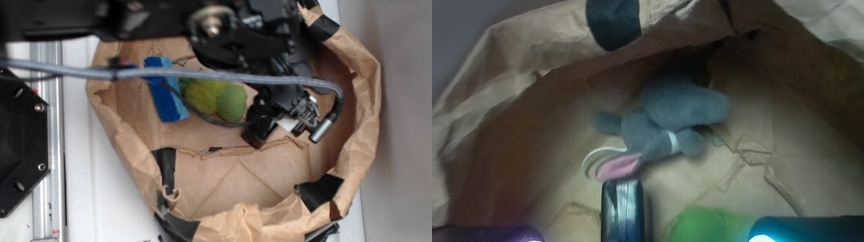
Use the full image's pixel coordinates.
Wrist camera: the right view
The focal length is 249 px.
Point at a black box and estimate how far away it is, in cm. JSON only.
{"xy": [624, 225], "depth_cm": 12.7}
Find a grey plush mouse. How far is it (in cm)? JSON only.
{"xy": [665, 122], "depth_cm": 13.7}
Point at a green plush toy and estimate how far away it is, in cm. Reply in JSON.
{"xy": [706, 237], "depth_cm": 13.1}
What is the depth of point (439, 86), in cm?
9.9
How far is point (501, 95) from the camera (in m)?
0.107
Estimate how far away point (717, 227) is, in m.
0.133
